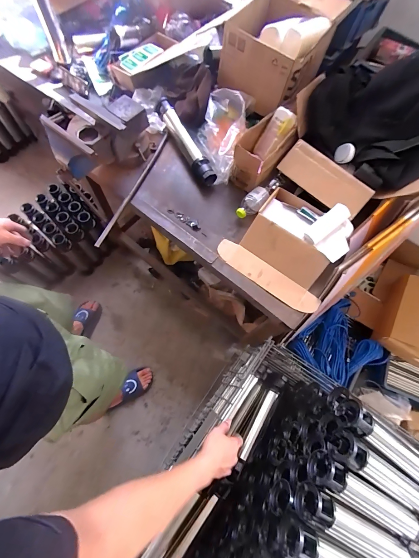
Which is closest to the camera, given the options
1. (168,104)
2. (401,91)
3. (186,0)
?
(401,91)

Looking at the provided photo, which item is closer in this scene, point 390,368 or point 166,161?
point 166,161

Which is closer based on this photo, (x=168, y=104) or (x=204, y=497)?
(x=204, y=497)

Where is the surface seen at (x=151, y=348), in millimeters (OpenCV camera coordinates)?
(-310, 376, 1405)

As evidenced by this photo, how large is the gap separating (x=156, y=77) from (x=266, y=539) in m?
1.534

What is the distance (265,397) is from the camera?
960 mm

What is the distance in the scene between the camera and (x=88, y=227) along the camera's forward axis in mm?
1332

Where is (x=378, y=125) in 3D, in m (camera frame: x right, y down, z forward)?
(0.526, -0.478, 0.813)

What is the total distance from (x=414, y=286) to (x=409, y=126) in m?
0.836

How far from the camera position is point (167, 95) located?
3.122ft

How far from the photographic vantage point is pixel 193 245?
2.729 ft

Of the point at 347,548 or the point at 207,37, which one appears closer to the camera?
the point at 347,548

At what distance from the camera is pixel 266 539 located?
64.7cm

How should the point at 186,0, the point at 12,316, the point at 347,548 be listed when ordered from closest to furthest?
the point at 12,316 → the point at 347,548 → the point at 186,0

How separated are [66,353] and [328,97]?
3.290 feet

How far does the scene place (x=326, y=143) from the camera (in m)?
0.840

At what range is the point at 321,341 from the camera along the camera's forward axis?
1347mm

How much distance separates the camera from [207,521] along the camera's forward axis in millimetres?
875

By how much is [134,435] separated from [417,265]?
5.821 ft

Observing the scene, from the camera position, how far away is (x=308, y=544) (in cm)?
59.1

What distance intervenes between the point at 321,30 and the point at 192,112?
462 millimetres

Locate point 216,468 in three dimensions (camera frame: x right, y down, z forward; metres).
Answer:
(0.014, 0.374, 0.517)

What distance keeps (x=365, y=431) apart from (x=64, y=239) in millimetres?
1320
